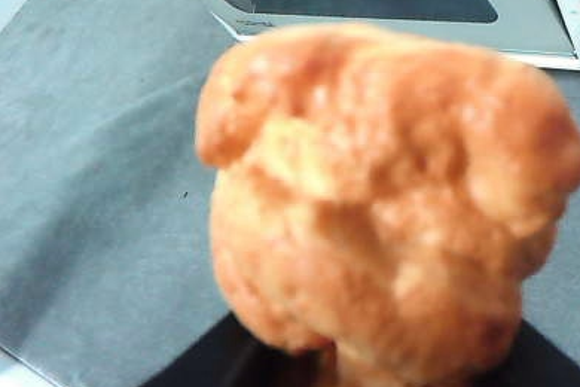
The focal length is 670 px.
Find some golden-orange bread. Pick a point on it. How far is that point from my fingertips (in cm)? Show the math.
Where the fingertips would meet: pixel (372, 291), depth ≈ 12.3 cm
Golden-orange bread: pixel (400, 170), depth ≈ 7.8 cm
Forward = object depth − fingertip depth = 7.8 − 12.3 = -4.5 cm
Right of the fingertips ≈ 0.3 cm
Down from the fingertips ≈ -2.5 cm
Straight-line distance = √(forward² + right² + down²) = √((-4.5)² + 0.3² + (-2.5)²) = 5.2 cm
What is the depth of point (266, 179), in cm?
8.0
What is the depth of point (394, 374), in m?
0.08
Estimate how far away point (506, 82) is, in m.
0.08
